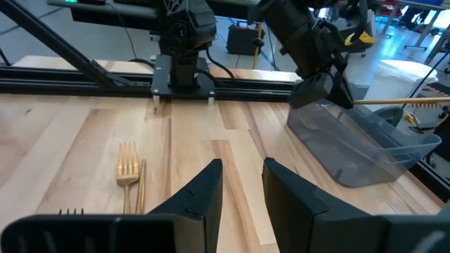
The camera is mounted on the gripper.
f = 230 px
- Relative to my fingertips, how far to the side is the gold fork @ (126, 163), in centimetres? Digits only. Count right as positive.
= -13.7
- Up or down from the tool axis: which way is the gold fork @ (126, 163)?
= down
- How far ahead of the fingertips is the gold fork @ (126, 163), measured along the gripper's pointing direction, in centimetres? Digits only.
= 16.6
